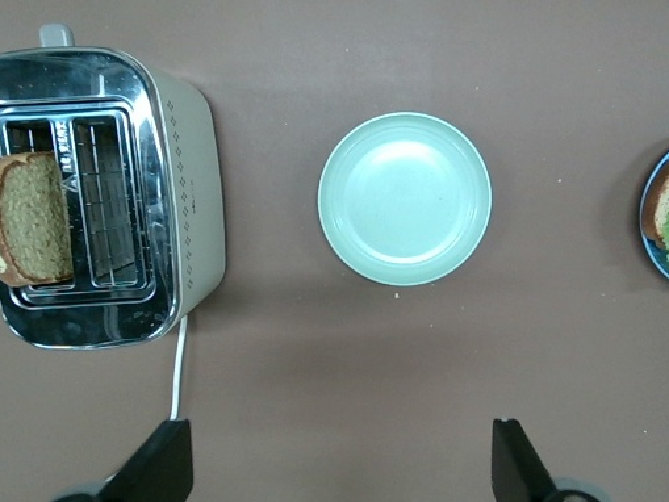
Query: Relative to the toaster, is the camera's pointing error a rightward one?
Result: Yes.
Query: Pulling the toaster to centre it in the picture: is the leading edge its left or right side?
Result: Right.
